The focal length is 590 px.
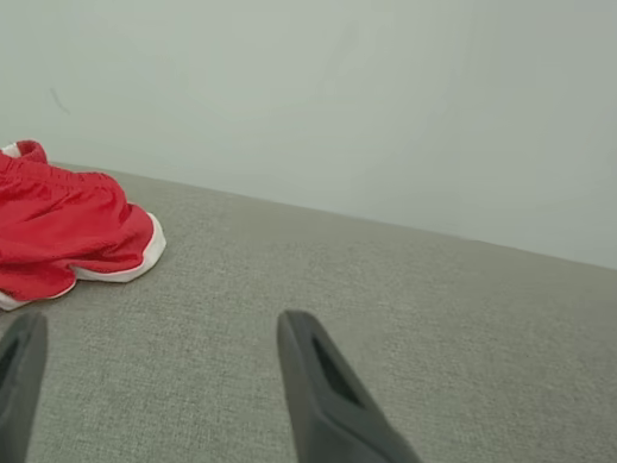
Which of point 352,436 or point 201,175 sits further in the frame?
point 201,175

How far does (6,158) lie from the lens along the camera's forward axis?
34.9cm

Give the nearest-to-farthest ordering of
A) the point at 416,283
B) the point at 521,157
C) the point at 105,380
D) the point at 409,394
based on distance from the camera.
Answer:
the point at 105,380, the point at 409,394, the point at 416,283, the point at 521,157

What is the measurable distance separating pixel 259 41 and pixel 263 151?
0.116 m

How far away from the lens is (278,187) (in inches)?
26.68

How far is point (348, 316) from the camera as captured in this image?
0.349 metres

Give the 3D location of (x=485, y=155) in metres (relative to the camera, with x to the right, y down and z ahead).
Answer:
(0.178, -0.079, 0.684)

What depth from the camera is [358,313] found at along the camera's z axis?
1.160ft

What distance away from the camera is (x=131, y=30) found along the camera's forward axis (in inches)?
23.80

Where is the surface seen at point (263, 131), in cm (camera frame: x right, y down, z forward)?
(-5.2, -11.0, 65.4)

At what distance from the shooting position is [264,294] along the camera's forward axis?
34.8cm

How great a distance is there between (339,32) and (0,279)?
1.498 ft

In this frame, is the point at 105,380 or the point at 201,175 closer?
the point at 105,380

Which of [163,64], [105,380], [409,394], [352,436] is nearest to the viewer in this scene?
[352,436]

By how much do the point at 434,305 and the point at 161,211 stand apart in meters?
0.197

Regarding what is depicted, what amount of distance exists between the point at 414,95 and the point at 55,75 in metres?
0.384

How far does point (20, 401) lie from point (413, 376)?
25.8 centimetres

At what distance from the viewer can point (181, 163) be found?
2.163 ft

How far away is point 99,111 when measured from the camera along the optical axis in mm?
630

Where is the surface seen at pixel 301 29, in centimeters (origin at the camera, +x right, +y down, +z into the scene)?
(-1.1, -20.5, 61.9)

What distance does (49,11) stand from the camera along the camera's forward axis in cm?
59.0

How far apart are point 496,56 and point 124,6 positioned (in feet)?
1.237

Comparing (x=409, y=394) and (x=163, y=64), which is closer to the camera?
(x=409, y=394)
